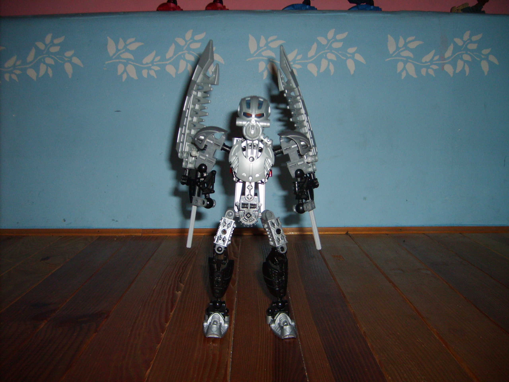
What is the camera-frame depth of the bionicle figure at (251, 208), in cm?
48.3
